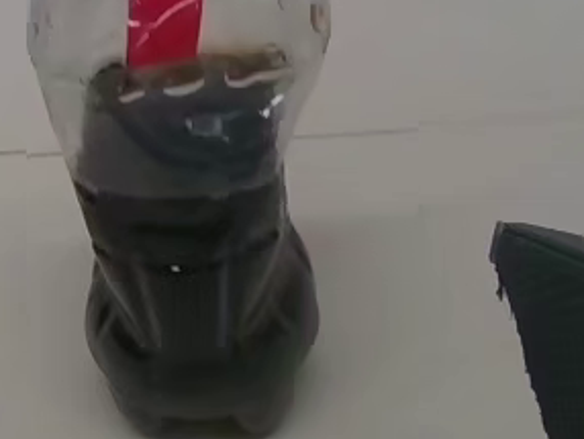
- Report the depth value at the dark drink located at (188, 274).
- About 16.3 cm.
- what depth is pixel (268, 262) at
- About 17.5 cm.
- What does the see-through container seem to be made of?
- It seems to be made of clear plastic.
- distance camera pixel (525, 121)
- About 30.5 cm.
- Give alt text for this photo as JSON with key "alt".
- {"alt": "A clear bottle partly filled with dark liquid on a pale surface, with a dark object at the right edge"}
- Guess how far pixel (303, 264) is from the lens.
- About 19.9 cm.
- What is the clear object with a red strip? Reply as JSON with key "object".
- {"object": "bottle"}
